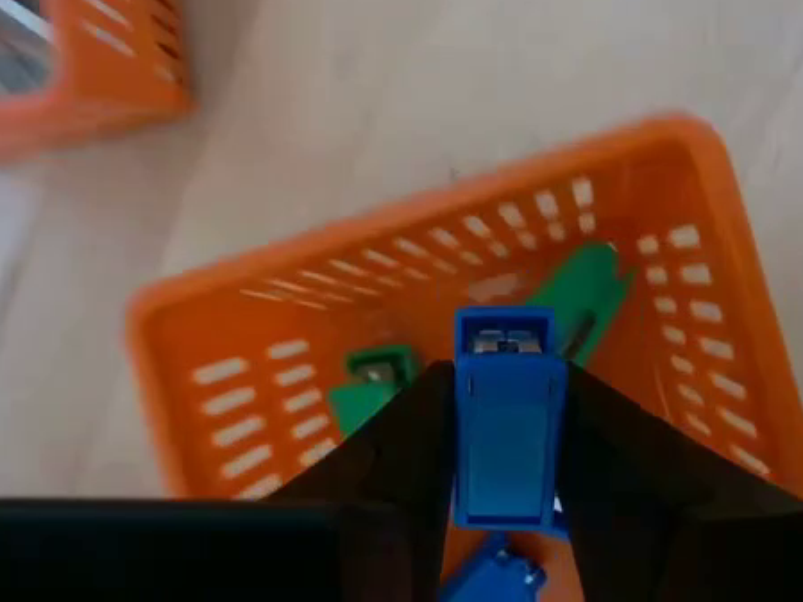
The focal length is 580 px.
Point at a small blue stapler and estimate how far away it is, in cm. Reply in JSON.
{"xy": [507, 413], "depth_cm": 8.7}
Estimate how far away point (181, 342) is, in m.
0.116
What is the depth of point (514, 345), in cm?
9.8
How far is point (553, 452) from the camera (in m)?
0.089
